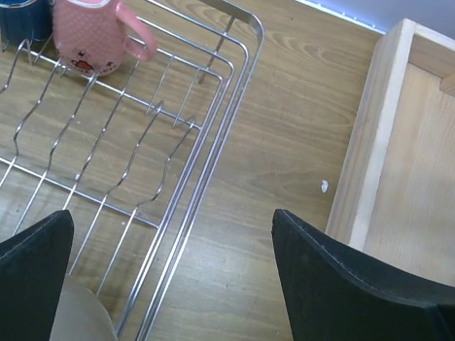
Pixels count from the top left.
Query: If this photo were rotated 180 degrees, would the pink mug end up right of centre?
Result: yes
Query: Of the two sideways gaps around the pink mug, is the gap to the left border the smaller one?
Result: yes
